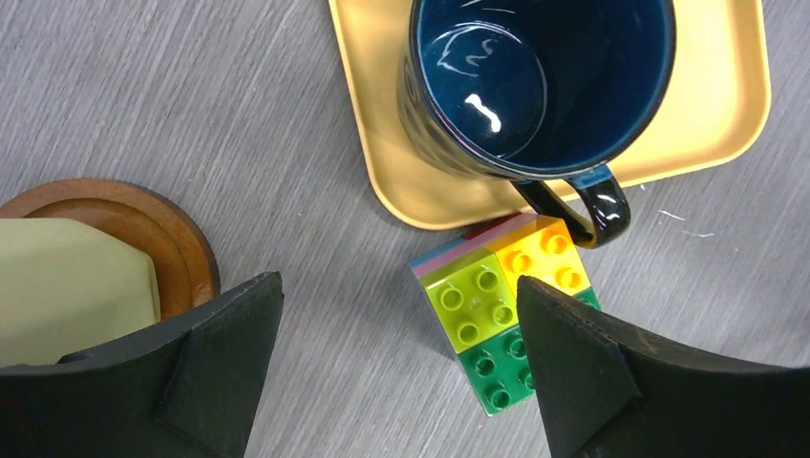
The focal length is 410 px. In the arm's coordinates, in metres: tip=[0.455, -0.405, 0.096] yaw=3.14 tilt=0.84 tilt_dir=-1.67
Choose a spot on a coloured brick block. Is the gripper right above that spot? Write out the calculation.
Coloured brick block: pixel (471, 296)
Spot straight below the gripper: (385, 259)
Error right in the picture ~ 0.031 m
Error up in the picture ~ -0.009 m
Picture right, in the arm's axes = (cos(yaw), sin(yaw)) = (cos(3.14), sin(3.14)) = (-1.000, 0.002)
Picture up, in the arm's axes = (-sin(yaw), cos(yaw)) = (-0.002, -1.000)
Move = error right * picture right + error up * picture up = 0.031 * (-1.000, 0.002) + (-0.009) * (-0.002, -1.000) = (-0.031, 0.009) m
New position = tip + move = (0.455, -0.405) + (-0.031, 0.009) = (0.424, -0.396) m
Length of the move = sqrt((-0.031)**2 + 0.009**2) = 0.032 m
Lined up (within 0.02 m)? 0.032 >= 0.02, so no
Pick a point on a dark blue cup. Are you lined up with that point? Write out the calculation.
Dark blue cup: pixel (532, 83)
Spot straight below the gripper: (385, 259)
Error right in the picture ~ 0.075 m
Error up in the picture ~ 0.090 m
Picture right, in the arm's axes = (cos(yaw), sin(yaw)) = (cos(3.14), sin(3.14)) = (-1.000, 0.002)
Picture up, in the arm's axes = (-sin(yaw), cos(yaw)) = (-0.002, -1.000)
Move = error right * picture right + error up * picture up = 0.075 * (-1.000, 0.002) + 0.090 * (-0.002, -1.000) = (-0.075, -0.090) m
New position = tip + move = (0.455, -0.405) + (-0.075, -0.090) = (0.380, -0.495) m
Length of the move = sqrt((-0.075)**2 + (-0.090)**2) = 0.117 m
Lined up (within 0.02 m)? 0.117 >= 0.02, so no
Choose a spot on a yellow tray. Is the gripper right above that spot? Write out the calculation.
Yellow tray: pixel (707, 124)
Spot straight below the gripper: (385, 259)
Error right in the picture ~ 0.181 m
Error up in the picture ~ 0.074 m
Picture right, in the arm's axes = (cos(yaw), sin(yaw)) = (cos(3.14), sin(3.14)) = (-1.000, 0.002)
Picture up, in the arm's axes = (-sin(yaw), cos(yaw)) = (-0.002, -1.000)
Move = error right * picture right + error up * picture up = 0.181 * (-1.000, 0.002) + 0.074 * (-0.002, -1.000) = (-0.181, -0.074) m
New position = tip + move = (0.455, -0.405) + (-0.181, -0.074) = (0.274, -0.479) m
Length of the move = sqrt((-0.181)**2 + (-0.074)**2) = 0.196 m
Lined up (within 0.02 m)? 0.196 >= 0.02, so no
